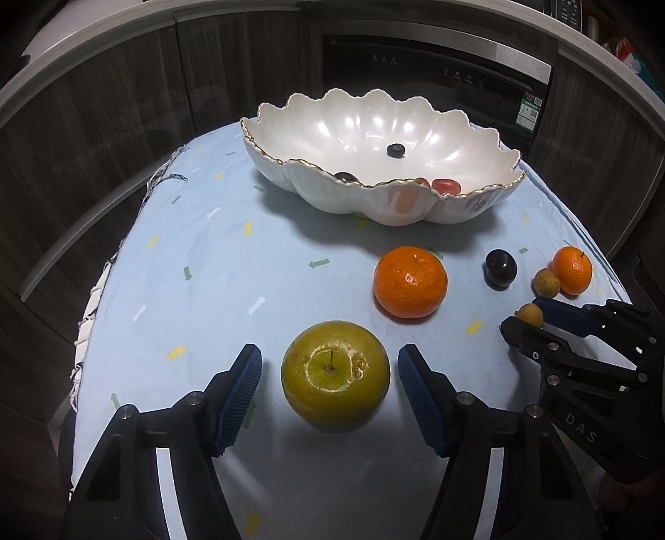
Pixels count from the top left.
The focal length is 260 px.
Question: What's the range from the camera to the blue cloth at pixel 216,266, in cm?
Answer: about 17.8 centimetres

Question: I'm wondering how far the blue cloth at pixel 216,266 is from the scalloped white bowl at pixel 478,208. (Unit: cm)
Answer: about 19.5 centimetres

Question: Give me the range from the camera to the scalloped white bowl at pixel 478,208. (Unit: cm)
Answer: about 15.0 centimetres

